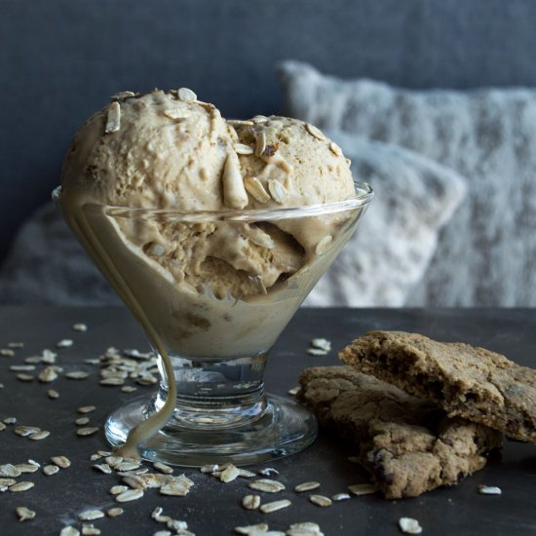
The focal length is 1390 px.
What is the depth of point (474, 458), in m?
0.46
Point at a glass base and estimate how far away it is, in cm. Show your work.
Position in the image: (218, 440)
Edges: (107, 435), (316, 433)
Size in pixels = sqrt((316 - 107)^2 + (435 - 433)^2) = 209 px
Actual size: about 7.4 cm
Depth = focal length * actual size / size in pixels = 1390 * 7.4 / 209 = 49.2 cm
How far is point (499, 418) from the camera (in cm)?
45.6
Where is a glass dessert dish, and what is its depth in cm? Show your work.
Position in the image: (213, 321)
Edges: (210, 212), (213, 461)
Size in pixels = sqrt((213 - 210)^2 + (461 - 212)^2) = 249 px
Actual size: about 8.6 cm
Depth = focal length * actual size / size in pixels = 1390 * 8.6 / 249 = 48.0 cm
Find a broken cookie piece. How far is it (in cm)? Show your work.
Position in the image: (396, 431)
Edges: (300, 382), (476, 470)
Size in pixels = sqrt((476 - 300)^2 + (470 - 382)^2) = 197 px
Actual size: about 6.6 cm
Depth = focal length * actual size / size in pixels = 1390 * 6.6 / 197 = 46.6 cm
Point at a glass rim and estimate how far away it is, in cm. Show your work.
Position in the image: (236, 215)
Edges: (55, 201), (367, 204)
Size in pixels = sqrt((367 - 55)^2 + (204 - 201)^2) = 312 px
Actual size: about 10.2 cm
Depth = focal length * actual size / size in pixels = 1390 * 10.2 / 312 = 45.4 cm
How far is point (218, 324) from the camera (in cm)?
47.6
